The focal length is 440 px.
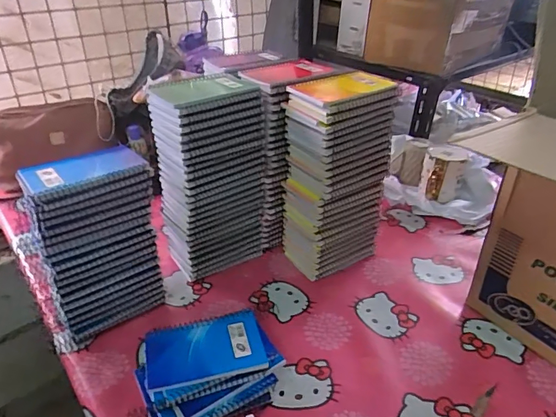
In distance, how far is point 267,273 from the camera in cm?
70.0

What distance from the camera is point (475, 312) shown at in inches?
24.41

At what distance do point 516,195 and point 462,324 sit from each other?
0.668 feet

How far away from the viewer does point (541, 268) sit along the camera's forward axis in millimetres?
521

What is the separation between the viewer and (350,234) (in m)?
0.684

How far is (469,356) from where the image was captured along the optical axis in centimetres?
56.3

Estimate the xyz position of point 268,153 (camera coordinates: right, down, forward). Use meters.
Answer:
(-0.014, -0.083, 0.661)

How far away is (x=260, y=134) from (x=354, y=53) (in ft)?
2.470

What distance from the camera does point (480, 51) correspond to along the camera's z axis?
1.153 metres

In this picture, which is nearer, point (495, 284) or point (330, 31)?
point (495, 284)

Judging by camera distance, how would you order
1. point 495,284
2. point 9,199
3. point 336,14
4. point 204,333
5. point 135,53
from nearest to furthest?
1. point 204,333
2. point 495,284
3. point 9,199
4. point 135,53
5. point 336,14

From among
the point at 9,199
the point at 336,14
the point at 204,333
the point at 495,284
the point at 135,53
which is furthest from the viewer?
the point at 336,14

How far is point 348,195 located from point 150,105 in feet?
0.991

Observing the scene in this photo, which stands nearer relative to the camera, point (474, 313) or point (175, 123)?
point (175, 123)

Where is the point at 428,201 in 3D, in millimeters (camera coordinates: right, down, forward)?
(294, -15, 855)

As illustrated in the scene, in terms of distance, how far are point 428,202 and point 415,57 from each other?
473 mm

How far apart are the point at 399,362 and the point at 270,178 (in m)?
0.318

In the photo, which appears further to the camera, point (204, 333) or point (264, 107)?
point (264, 107)

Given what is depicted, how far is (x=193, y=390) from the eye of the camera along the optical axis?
472mm

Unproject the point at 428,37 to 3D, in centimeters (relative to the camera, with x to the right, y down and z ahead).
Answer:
(36.8, -41.8, 107.1)

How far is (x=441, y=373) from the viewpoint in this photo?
0.543 meters

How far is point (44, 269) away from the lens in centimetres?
51.2

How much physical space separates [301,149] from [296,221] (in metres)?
0.119
